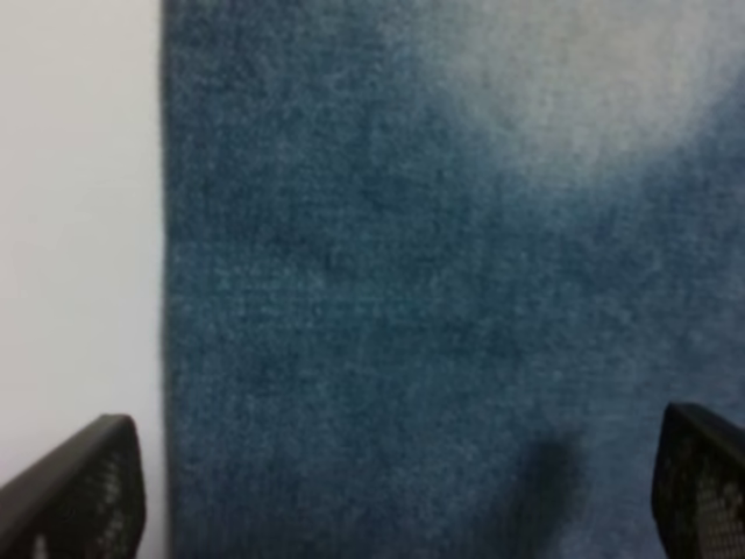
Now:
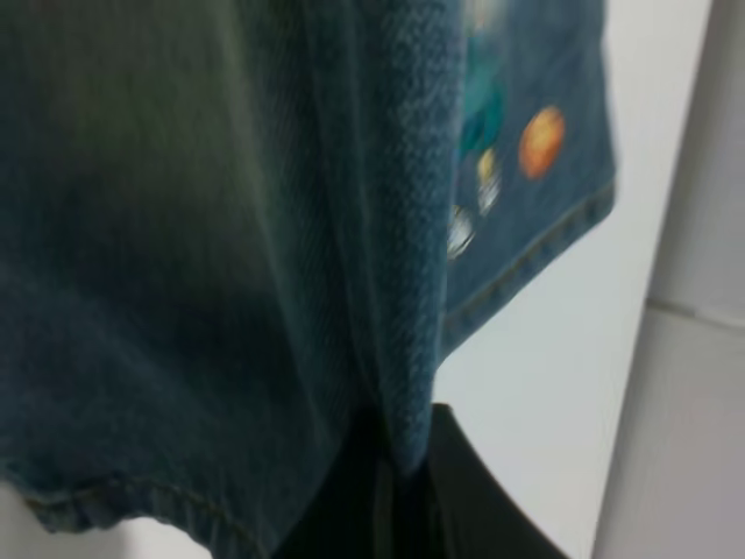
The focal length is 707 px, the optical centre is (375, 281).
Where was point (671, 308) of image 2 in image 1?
out of view
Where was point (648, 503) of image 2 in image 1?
out of view
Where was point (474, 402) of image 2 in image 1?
out of view
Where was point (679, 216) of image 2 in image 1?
out of view
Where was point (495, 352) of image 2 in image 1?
out of view
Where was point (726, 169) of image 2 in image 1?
out of view
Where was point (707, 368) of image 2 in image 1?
out of view
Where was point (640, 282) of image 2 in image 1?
out of view
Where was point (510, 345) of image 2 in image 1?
out of view
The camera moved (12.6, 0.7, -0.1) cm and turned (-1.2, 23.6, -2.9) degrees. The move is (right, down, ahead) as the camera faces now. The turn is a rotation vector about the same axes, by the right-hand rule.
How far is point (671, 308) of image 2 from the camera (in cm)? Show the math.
In image 1: out of view, so can't triangulate
Depth by eye: about 44.1 cm
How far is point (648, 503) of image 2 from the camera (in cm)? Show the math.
In image 1: out of view, so can't triangulate
Depth by eye: about 45.4 cm
